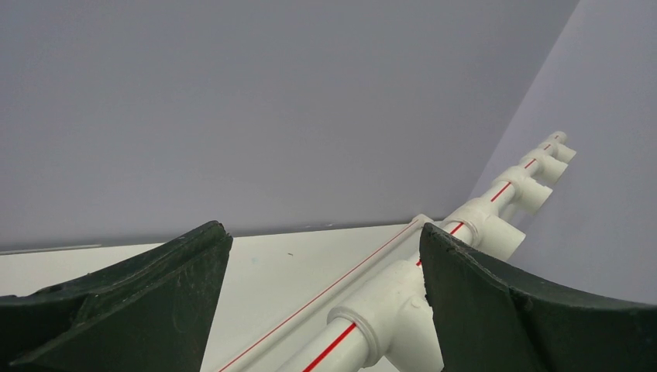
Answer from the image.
Depth-wise, the spot at pixel (20, 94) or the spot at pixel (244, 167): which comes first? the spot at pixel (20, 94)
How far does the spot at pixel (321, 305) lie from the point of view of this shot? 65.9 centimeters
What depth would a depth sensor at the camera report for the spot at pixel (70, 199)? 59.4 centimeters
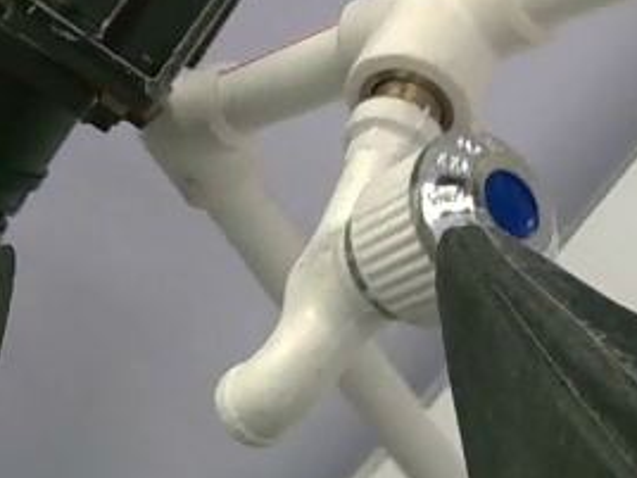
Depth-wise, the spot at pixel (490, 167) or the spot at pixel (276, 112): which comes first? the spot at pixel (490, 167)
How far does the spot at pixel (464, 246) lie from the point of view of this shot? 13.8 centimeters
What depth would a depth sensor at the camera report for the spot at pixel (452, 32)? 29.8 centimeters
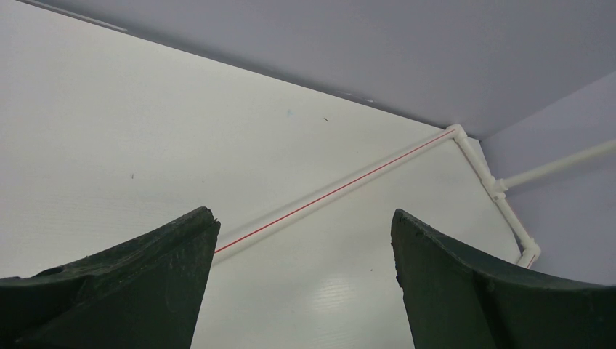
Depth-wise, the spot at pixel (378, 52) or the spot at pixel (319, 281): which comes first? the spot at pixel (319, 281)
How far does the spot at pixel (271, 195) lie from the point of view of this shot? 50.8 centimeters
What depth would a depth sensor at the camera report for the spot at pixel (59, 64)? 42.5 centimeters
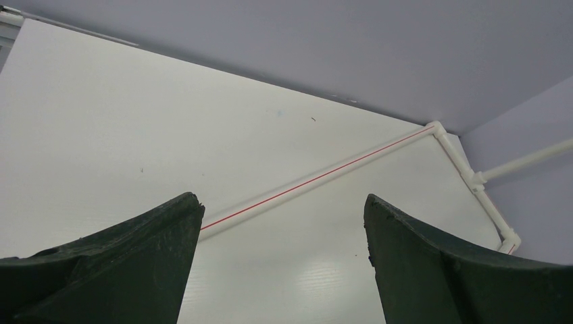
Depth-wise, the spot at pixel (317, 94) or the spot at pixel (50, 46): which comes first? the spot at pixel (50, 46)
How far does the spot at pixel (165, 151) lie from the point of view of this shot? 47.4 centimeters
What depth would a depth sensor at the camera report for the spot at pixel (92, 238)? 8.7 centimeters
